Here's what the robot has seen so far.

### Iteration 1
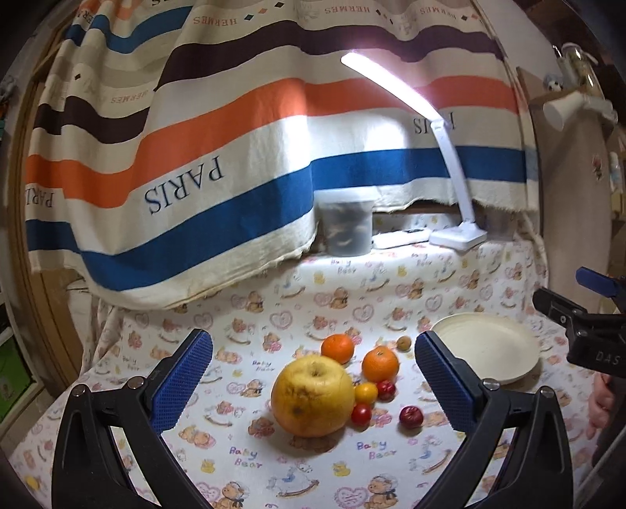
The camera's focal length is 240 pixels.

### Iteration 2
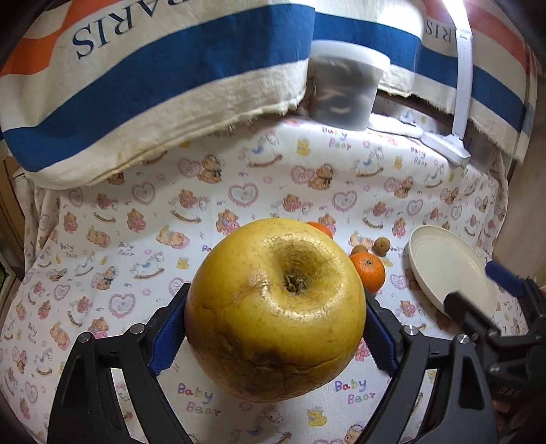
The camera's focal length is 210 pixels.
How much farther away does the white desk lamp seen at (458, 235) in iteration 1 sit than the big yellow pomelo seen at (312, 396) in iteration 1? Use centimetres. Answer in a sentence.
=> It's 18.2 cm deeper.
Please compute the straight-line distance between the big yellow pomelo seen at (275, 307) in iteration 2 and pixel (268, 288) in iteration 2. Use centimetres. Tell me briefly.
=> Best guess: 0.7 cm.
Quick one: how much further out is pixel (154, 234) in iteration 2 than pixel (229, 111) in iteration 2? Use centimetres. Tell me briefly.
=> Something like 9.6 cm.
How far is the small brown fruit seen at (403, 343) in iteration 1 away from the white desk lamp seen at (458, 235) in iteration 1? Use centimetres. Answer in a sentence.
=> It's about 21.4 cm.
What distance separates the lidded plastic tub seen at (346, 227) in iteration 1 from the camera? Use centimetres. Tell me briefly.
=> Looks like 36.3 cm.
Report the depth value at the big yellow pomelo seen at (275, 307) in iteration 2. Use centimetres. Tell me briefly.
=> Around 6.1 cm.
